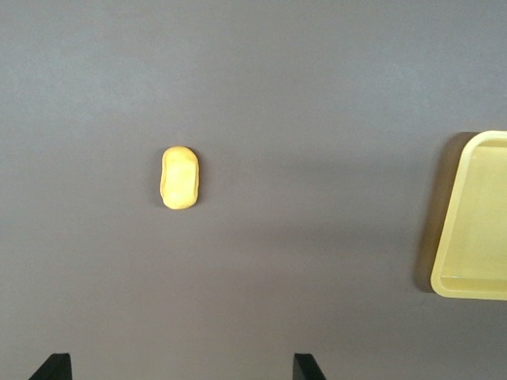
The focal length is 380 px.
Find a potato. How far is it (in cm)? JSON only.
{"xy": [181, 178], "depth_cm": 54.0}
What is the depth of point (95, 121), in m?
0.565
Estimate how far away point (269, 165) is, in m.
0.576
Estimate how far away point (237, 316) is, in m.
0.650
